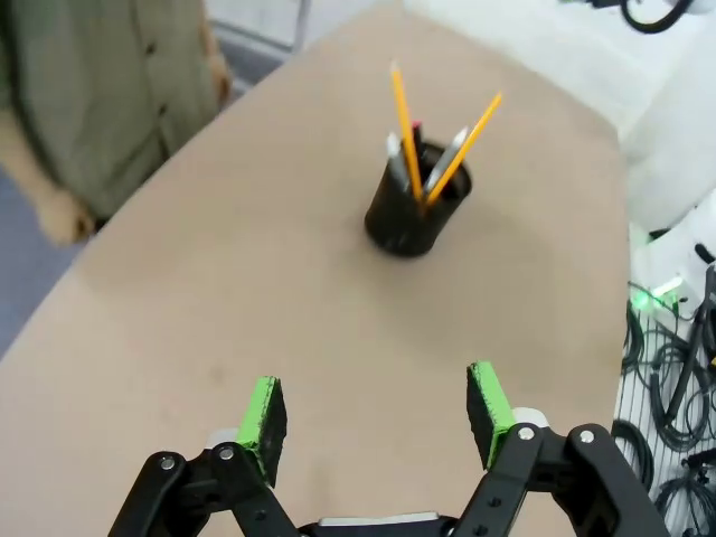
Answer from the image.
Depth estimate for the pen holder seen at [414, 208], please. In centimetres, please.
It's roughly 34.8 centimetres from the lens.

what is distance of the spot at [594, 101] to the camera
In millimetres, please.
Its depth is about 1429 millimetres.

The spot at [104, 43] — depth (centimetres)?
Close to 35.2 centimetres.

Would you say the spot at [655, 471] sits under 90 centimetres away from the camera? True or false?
true

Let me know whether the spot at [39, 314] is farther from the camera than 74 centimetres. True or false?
false

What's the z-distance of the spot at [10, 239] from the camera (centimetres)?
Approximately 115.1 centimetres.

